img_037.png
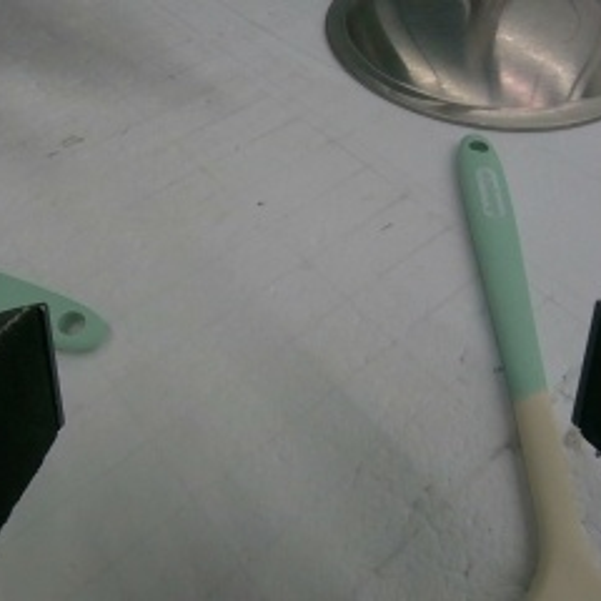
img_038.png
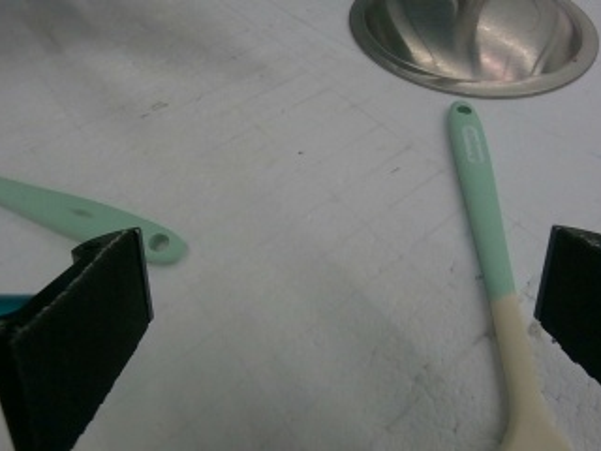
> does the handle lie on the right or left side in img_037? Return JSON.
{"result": "right"}
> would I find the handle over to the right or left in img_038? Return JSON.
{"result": "right"}
